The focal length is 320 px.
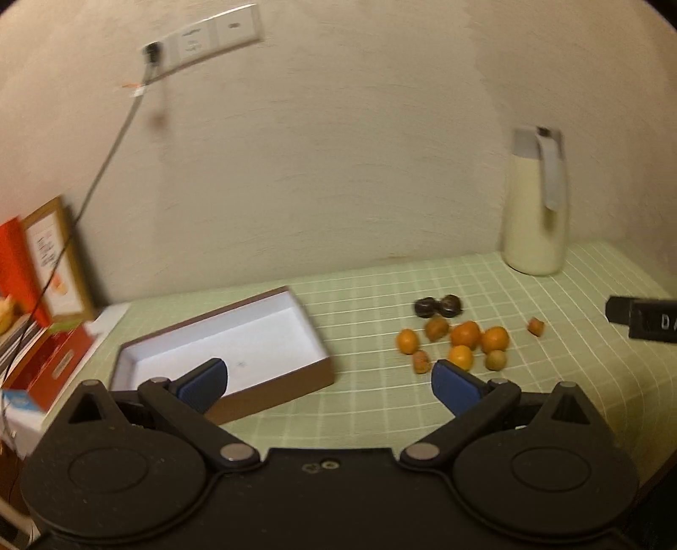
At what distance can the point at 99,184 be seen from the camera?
0.570m

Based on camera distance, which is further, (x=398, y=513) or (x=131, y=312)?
(x=131, y=312)

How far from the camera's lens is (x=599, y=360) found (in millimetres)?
302

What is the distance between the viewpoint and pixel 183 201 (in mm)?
596

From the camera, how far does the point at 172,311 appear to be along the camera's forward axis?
0.614m

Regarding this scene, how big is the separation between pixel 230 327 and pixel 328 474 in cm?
50.3

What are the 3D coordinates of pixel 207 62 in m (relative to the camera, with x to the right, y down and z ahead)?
(-0.239, -0.426, 0.452)

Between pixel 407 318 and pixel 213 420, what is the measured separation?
31.6cm

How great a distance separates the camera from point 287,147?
21.36 inches

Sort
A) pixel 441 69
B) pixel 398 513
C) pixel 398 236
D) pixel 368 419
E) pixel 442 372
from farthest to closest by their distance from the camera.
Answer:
pixel 398 236 > pixel 441 69 > pixel 368 419 > pixel 442 372 > pixel 398 513

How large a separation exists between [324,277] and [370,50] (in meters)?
0.451

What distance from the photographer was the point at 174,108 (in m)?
0.496

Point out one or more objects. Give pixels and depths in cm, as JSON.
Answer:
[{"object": "oranges", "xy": [461, 338], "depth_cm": 37.2}, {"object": "open brown box", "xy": [292, 380], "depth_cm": 35.8}]

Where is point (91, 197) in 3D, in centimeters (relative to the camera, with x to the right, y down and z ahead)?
(-59.9, -21.8, 58.5)

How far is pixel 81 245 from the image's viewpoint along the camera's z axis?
25.55 inches

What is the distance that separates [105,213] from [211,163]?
327 mm

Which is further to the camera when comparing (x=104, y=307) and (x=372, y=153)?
(x=104, y=307)

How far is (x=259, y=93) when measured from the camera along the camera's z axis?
1.605 ft
